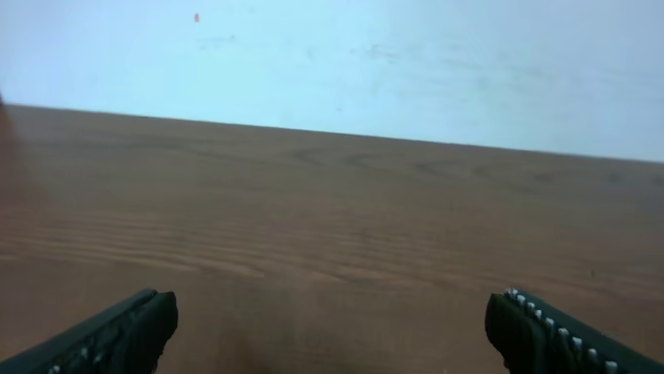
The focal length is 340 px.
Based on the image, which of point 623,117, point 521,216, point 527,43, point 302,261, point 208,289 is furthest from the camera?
point 623,117

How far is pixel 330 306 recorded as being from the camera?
0.29m

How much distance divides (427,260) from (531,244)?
139 millimetres

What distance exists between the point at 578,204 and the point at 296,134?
445mm

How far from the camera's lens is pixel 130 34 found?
1.735 feet

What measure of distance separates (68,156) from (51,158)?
0.75 inches

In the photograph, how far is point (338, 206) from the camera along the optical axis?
1.390 feet

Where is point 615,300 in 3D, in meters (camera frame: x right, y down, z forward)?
(0.279, 0.112, 0.328)

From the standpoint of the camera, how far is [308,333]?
0.884 feet

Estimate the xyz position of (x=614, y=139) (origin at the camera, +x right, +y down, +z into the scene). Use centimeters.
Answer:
(52.0, -8.8, 61.6)

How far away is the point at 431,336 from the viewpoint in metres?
0.28

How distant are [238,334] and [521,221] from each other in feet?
1.20

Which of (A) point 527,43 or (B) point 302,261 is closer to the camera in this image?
(B) point 302,261

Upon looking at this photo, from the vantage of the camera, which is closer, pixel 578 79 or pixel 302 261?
pixel 302 261

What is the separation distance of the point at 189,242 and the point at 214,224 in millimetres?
35

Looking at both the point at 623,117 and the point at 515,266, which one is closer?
the point at 515,266

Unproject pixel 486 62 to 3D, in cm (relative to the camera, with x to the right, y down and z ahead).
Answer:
(24.9, -20.1, 54.6)

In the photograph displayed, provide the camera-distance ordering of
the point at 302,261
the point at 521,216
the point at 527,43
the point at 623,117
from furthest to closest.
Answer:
the point at 623,117
the point at 527,43
the point at 521,216
the point at 302,261

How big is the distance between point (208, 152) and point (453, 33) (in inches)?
16.43

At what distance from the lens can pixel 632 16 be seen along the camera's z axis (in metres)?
0.51

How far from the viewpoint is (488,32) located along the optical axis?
52.2 centimetres

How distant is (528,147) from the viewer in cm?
62.4

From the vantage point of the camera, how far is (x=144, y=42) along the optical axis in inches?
21.07
